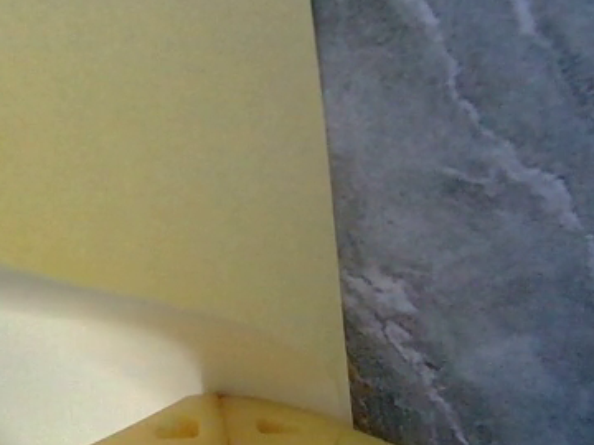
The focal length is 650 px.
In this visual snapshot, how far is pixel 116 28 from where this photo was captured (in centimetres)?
6.5

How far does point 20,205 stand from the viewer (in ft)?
0.268

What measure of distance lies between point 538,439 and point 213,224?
0.042 meters

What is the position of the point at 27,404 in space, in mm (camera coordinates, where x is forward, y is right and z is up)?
(114, -49, -33)

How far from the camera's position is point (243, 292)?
77mm

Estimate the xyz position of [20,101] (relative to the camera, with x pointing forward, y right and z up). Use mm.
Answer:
(73, -33, 14)

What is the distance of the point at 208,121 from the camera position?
67 millimetres

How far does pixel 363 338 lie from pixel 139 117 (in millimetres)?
36

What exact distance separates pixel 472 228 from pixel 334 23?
23 mm

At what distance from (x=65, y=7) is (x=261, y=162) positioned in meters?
0.027

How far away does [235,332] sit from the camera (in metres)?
0.080

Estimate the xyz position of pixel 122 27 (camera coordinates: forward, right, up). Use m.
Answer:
(0.064, -0.018, 0.020)

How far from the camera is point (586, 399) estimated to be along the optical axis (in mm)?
69

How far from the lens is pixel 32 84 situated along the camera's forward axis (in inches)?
2.82

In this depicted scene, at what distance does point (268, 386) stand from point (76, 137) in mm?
40

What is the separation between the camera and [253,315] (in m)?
0.078

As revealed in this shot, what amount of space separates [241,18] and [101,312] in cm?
4.8

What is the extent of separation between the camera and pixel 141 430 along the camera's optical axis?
0.079 meters
